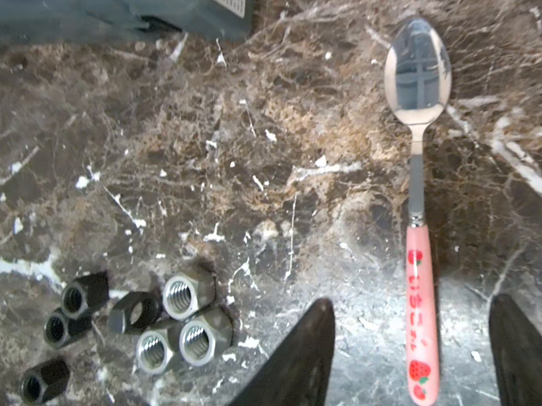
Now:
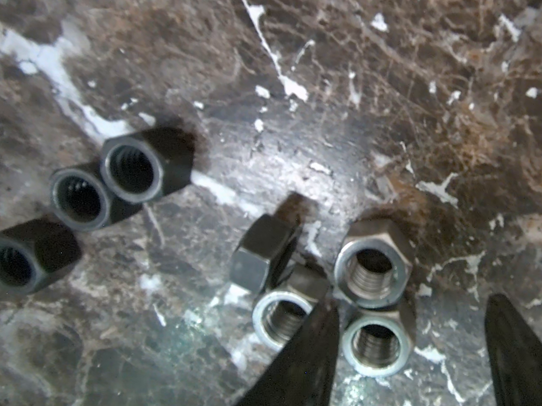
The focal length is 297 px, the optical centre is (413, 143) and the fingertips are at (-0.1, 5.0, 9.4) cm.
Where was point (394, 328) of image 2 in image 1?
[204, 327]
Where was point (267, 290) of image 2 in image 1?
[135, 332]
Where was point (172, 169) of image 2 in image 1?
[92, 292]
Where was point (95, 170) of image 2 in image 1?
[60, 309]
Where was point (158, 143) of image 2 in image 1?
[84, 280]
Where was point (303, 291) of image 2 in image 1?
[158, 327]
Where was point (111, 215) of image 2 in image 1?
[69, 332]
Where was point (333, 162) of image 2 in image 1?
[165, 250]
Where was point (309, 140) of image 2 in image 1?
[152, 244]
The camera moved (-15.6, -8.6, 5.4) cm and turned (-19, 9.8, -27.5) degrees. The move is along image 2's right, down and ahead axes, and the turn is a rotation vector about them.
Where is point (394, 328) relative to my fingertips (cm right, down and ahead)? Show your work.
Match in image 1: (204, 327)
Lens distortion: small
Corrected for the turn = (204, 327) rotated by (19, -9.8, 27.5) degrees = (96, 101)
Parallax in x = 96 - 394 = -298 px
Pixels from centre = 96 - 413 = -317 px
Depth = (focal length * move right - pixels from centre * move ahead) / parallax = (297 * (-15.6) - (-317) * 5.4) / (-298) = (-4633.2 - (-1711.8)) / (-298) = -2921.4 / (-298) = 9.8 cm
Right of the camera: about -0.6 cm
Down from the camera: about 5.7 cm
From the fingertips = (right, down, depth) - fingertips = (-0.6, 5.7, 9.8) - (-0.1, 5.0, 9.4) = (-0.5, 0.7, 0.4) cm
Between the fingers? yes
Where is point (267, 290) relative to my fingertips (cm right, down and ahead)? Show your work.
Match in image 1: (135, 332)
Lens distortion: small
Corrected for the turn = (135, 332) rotated by (19, -9.8, 27.5) degrees = (7, 70)
Parallax in x = 7 - 267 = -260 px
Pixels from centre = 7 - 413 = -406 px
Depth = (focal length * move right - pixels from centre * move ahead) / parallax = (297 * (-15.6) - (-406) * 5.4) / (-260) = (-4633.2 - (-2192.4)) / (-260) = -2440.8 / (-260) = 9.4 cm
Right of the camera: about -4.6 cm
Down from the camera: about 4.4 cm
From the fingertips = (right, down, depth) - fingertips = (-4.6, 4.4, 9.4) - (-0.1, 5.0, 9.4) = (-4.5, -0.6, 0.0) cm
Between the fingers? maybe
